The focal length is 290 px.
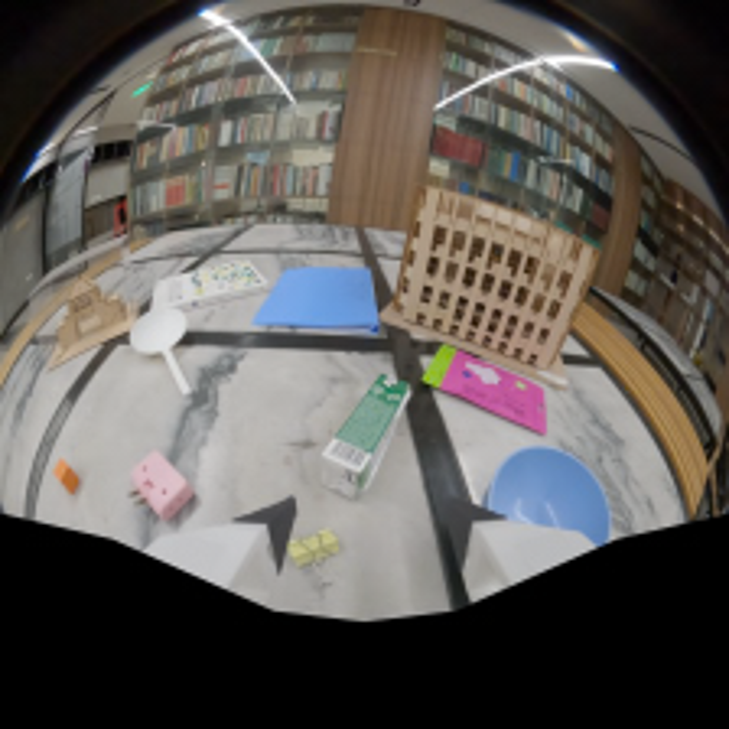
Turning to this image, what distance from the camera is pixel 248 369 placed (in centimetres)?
38.4

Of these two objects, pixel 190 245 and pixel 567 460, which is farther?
pixel 190 245

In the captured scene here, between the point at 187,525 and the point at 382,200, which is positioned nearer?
the point at 187,525

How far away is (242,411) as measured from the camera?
320mm

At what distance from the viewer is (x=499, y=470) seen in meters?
0.21

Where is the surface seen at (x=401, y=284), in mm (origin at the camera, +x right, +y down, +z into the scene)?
(70, -153, 515)

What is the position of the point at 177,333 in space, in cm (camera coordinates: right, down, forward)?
(-31.3, -5.5, 40.0)

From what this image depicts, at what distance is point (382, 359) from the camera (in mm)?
440

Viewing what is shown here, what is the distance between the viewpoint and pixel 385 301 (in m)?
0.62

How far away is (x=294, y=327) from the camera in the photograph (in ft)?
1.59

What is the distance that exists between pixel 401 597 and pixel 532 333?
1.492 feet

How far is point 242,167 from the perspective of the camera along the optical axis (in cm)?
162.4

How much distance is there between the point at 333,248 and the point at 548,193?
7.687ft

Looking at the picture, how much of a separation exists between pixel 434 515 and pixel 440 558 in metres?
0.05

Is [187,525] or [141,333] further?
[141,333]

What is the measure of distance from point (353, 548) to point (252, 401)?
0.699 ft

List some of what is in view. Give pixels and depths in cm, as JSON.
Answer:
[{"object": "green-and-white carton juice box", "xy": [366, 431], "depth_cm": 25.4}]

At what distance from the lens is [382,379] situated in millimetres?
316
